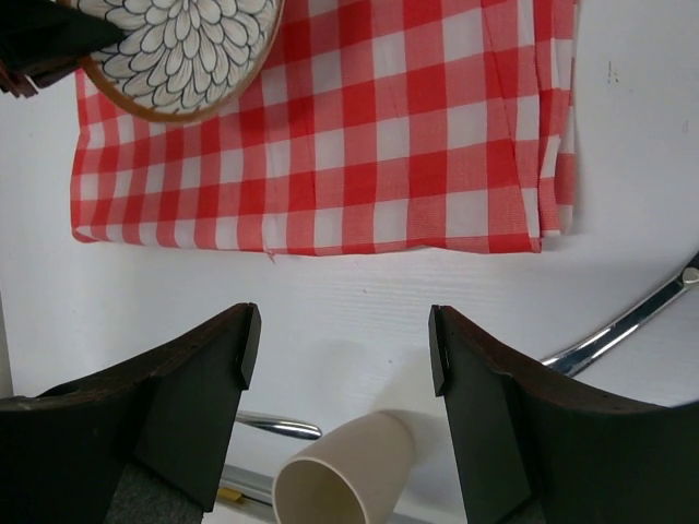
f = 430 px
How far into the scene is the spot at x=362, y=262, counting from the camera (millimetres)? 360 millimetres
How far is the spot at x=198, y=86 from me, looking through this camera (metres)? 0.337 metres
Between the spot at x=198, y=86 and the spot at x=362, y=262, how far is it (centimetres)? 19.2 centimetres
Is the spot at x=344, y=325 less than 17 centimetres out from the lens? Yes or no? no
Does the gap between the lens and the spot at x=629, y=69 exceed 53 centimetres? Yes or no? no
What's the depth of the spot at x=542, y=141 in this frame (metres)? 0.272 metres
